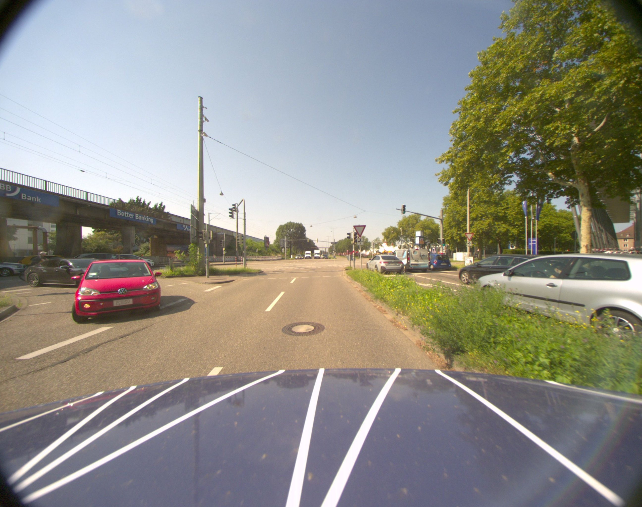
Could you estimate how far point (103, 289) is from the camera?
553 cm

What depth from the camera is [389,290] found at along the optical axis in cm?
708

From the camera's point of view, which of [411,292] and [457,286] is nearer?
[411,292]

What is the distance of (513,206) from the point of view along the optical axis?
3991 cm

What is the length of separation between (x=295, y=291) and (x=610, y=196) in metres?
19.7

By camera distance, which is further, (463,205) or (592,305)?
(463,205)

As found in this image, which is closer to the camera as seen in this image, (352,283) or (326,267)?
(352,283)

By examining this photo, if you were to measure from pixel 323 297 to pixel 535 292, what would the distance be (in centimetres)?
581

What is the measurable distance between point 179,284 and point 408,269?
15532 mm

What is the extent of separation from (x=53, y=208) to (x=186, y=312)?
23796 mm

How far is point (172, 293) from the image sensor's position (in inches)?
392

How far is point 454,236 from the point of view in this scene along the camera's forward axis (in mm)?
46671

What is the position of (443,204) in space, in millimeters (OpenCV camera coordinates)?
(24707, -10542, 45995)

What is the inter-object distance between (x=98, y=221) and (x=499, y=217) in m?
64.1

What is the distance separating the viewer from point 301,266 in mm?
26976

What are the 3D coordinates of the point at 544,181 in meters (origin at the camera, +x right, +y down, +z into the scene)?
(16.14, -5.45, 16.41)

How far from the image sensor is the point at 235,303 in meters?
7.65

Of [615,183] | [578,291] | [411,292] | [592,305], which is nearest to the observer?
[592,305]

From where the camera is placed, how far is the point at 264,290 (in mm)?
10346

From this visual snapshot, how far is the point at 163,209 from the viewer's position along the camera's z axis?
56858mm

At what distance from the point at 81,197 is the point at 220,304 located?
23957 millimetres

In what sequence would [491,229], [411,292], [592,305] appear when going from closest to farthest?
[592,305] < [411,292] < [491,229]

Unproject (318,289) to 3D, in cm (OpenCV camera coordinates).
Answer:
(-16, 151, 1034)
